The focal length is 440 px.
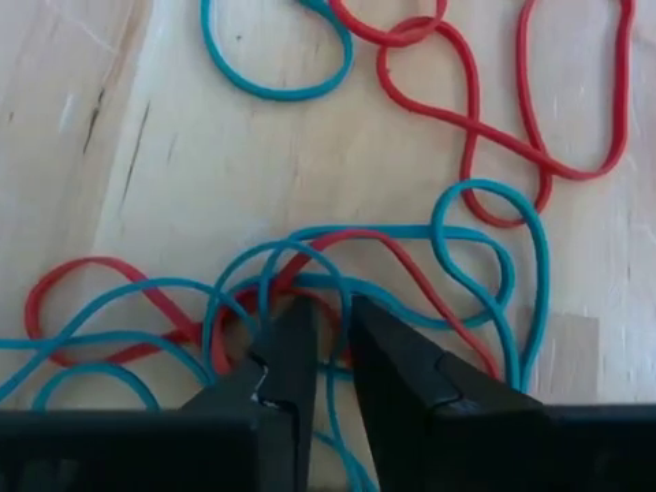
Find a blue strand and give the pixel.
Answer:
(332, 398)

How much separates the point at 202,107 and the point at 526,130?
0.090 metres

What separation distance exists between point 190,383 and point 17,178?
0.066 metres

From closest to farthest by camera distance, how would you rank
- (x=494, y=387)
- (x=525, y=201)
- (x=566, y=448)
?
1. (x=566, y=448)
2. (x=494, y=387)
3. (x=525, y=201)

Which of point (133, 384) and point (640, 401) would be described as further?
point (640, 401)

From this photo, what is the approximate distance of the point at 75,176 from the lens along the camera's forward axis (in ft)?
0.350

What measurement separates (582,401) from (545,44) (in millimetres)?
101

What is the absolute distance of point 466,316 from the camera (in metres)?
0.117

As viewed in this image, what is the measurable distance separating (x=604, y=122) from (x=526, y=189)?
0.111 ft

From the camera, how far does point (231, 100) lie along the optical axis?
116mm

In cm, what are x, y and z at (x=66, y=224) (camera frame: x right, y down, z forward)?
(-6.4, -0.5, 10.5)

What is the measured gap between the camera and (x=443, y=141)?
12.4 cm

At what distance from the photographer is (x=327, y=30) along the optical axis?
124 millimetres

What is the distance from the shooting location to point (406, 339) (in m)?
0.083

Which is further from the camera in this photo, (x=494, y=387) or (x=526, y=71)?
(x=526, y=71)

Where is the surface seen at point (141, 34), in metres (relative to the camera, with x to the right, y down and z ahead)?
(-0.050, -0.057, 0.115)

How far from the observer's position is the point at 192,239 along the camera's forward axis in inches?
4.29

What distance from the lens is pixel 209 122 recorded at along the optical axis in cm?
11.5
